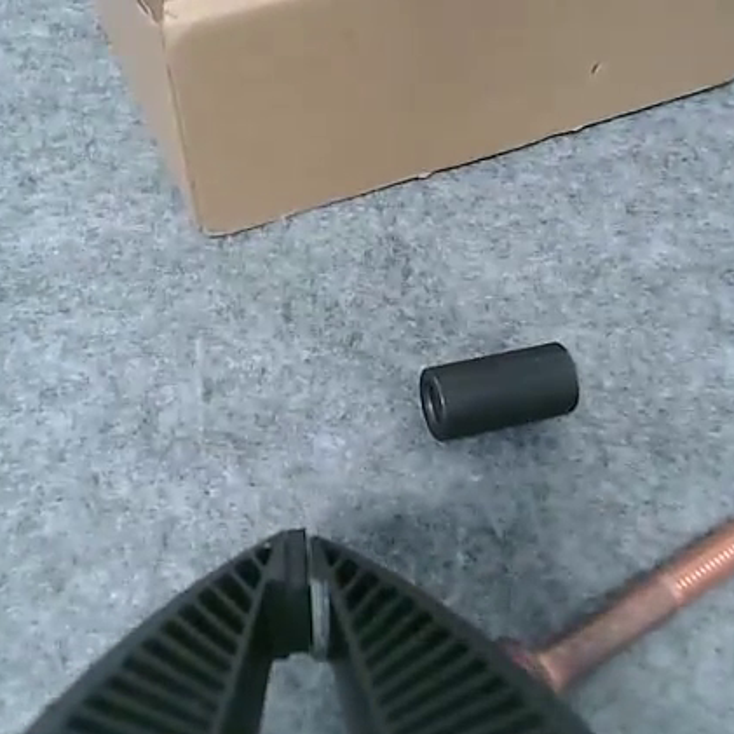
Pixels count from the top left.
Question: The loose black sleeve less wide than 4.2 centimeters?
A: No B: Yes
Answer: B

Question: How far away from the viewer does the copper bolt sit?
A: 8 centimeters B: 17 centimeters C: 78 centimeters D: 36 centimeters
Answer: B

Question: What's the span of the loose black sleeve along its longest direction in cm? No need to be exact.
Answer: 4 centimeters

Question: From this vantage point, how far off is the loose black sleeve?
A: 29 centimeters B: 18 centimeters C: 11 centimeters D: 46 centimeters
Answer: B

